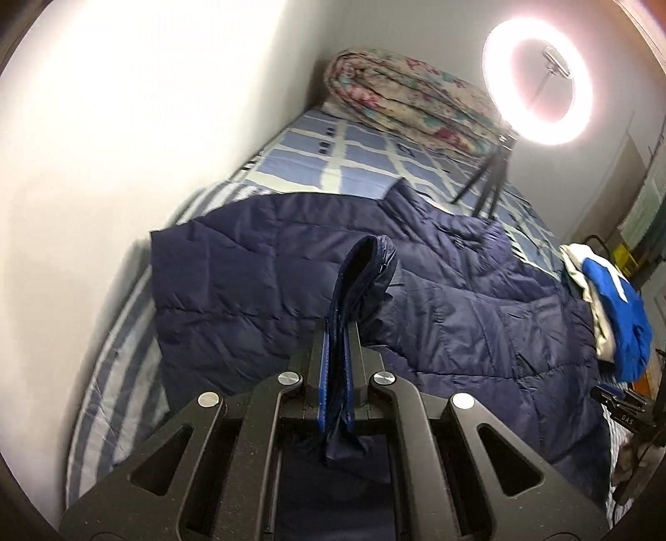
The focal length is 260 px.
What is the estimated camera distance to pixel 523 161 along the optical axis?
47.26 inches

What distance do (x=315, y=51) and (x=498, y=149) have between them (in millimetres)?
578

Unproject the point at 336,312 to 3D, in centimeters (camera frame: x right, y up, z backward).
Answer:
(0.0, -2.2, -11.4)

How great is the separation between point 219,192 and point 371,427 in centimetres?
28.3

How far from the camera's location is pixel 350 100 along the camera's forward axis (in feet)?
2.38

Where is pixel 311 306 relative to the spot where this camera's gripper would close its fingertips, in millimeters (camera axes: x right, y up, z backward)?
(-18, 2, -65)

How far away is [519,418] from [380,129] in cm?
87.9

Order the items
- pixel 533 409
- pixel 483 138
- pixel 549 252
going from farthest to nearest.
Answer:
pixel 483 138, pixel 549 252, pixel 533 409

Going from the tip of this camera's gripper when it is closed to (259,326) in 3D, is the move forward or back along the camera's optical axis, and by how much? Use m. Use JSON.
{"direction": "forward", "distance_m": 0.036}

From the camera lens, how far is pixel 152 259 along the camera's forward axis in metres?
0.17

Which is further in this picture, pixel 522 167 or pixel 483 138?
pixel 522 167

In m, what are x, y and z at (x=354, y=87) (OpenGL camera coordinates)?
(0.061, 0.572, -0.693)

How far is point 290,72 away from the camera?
45.7 centimetres

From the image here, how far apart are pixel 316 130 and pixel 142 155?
0.54m

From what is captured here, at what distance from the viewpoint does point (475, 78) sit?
35.99 inches

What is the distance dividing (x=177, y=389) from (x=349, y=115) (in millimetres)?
888

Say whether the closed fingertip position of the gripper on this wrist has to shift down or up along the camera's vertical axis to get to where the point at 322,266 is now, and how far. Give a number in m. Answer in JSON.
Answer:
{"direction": "up", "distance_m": 0.032}

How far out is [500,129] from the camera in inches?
27.53

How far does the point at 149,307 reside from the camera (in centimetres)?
16.0

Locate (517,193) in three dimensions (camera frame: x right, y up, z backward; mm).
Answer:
(829, 318, -925)

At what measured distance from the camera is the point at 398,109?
747 millimetres

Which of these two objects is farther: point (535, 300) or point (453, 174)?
point (453, 174)

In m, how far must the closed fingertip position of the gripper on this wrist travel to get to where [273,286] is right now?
0.08

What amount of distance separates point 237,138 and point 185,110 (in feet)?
0.55

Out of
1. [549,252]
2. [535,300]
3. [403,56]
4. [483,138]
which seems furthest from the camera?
[483,138]

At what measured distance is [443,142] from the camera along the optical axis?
0.82 m

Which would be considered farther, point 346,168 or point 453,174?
point 453,174
